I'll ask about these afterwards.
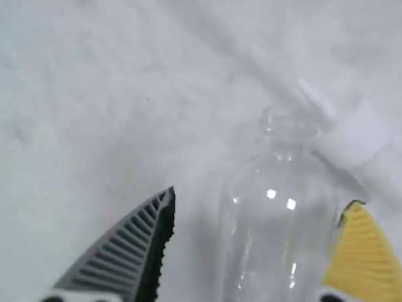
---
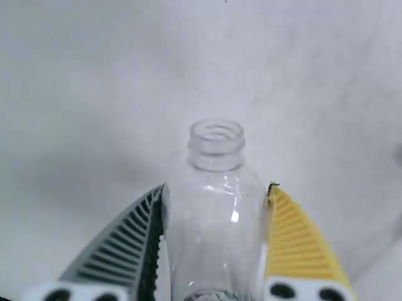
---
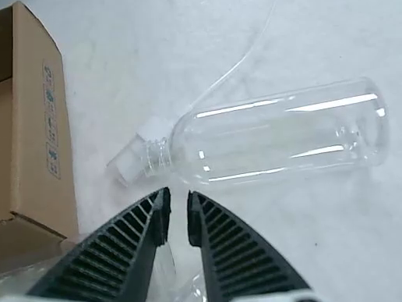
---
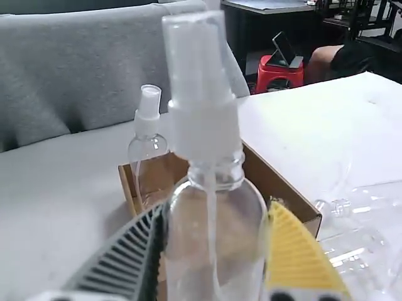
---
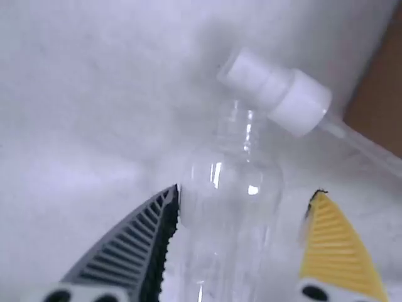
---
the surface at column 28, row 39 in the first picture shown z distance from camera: 160 mm
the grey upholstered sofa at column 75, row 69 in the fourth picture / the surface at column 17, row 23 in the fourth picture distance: 85 mm
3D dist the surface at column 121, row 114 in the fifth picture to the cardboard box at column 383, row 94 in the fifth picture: 109 mm
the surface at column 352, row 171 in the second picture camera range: 203 mm
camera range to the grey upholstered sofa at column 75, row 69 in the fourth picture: 403 mm
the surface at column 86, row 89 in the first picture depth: 158 mm
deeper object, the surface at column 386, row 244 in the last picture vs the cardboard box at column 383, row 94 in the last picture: The surface at column 386, row 244 in the last picture
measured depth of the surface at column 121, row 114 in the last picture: 133 mm
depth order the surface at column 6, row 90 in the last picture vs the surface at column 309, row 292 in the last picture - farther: The surface at column 6, row 90 in the last picture
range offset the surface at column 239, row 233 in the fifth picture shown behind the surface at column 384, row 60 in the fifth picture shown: 32 mm
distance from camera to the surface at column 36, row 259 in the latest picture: 157 mm
